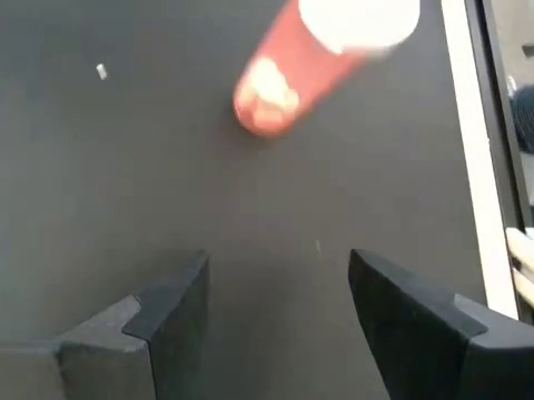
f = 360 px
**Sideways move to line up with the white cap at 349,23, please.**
right by 0.5 in

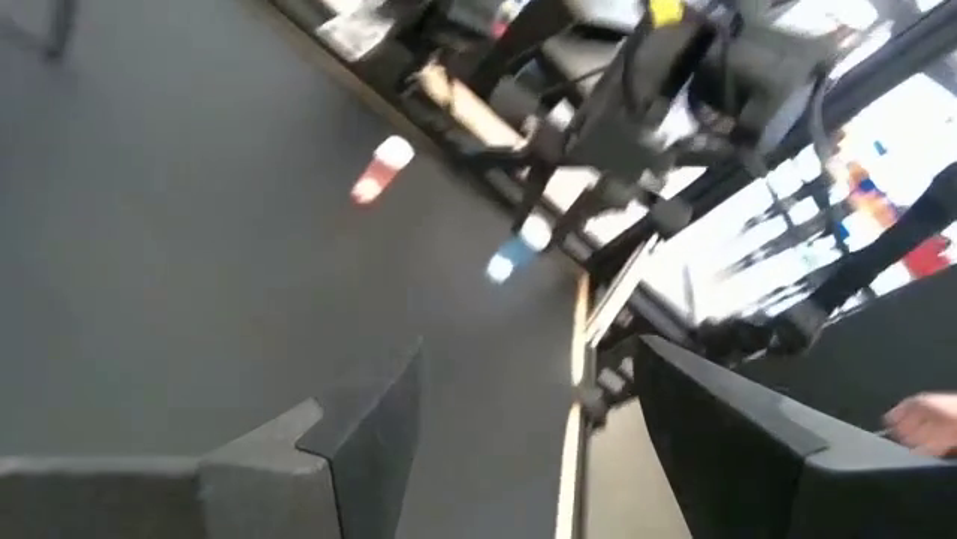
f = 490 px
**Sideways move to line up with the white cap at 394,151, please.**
left by 3.5 in

